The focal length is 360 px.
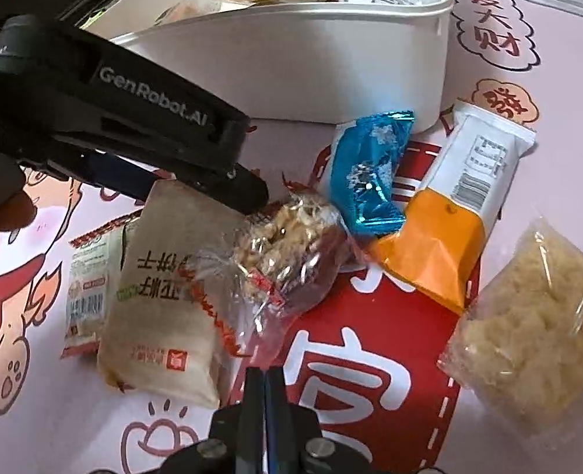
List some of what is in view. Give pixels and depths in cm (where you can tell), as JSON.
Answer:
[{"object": "clear-wrapped nut cake", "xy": [290, 244]}, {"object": "blue foil snack", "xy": [368, 174], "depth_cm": 16.3}, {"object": "orange-and-white packet", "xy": [447, 227], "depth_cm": 14.4}]

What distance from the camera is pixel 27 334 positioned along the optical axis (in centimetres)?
19.4

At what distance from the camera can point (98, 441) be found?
0.144 meters

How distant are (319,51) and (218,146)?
3.68 inches

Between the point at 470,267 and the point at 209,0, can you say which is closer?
the point at 470,267

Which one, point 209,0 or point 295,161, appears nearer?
point 295,161

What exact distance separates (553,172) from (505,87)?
8.3 cm

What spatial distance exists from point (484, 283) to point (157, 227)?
0.166 m

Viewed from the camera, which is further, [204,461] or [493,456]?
[493,456]

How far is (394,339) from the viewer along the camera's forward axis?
0.473 feet

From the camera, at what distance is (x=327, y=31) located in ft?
0.497

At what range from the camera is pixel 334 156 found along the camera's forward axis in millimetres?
176

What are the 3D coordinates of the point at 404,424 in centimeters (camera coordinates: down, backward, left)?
(7.3, -12.4, -4.7)

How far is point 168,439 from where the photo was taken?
139 mm

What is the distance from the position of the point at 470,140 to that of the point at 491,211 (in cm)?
4.2

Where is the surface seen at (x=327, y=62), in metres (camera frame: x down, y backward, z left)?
(-0.092, -0.171, -0.020)

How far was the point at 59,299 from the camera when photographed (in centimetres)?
20.2

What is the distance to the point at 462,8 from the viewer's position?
0.288 metres
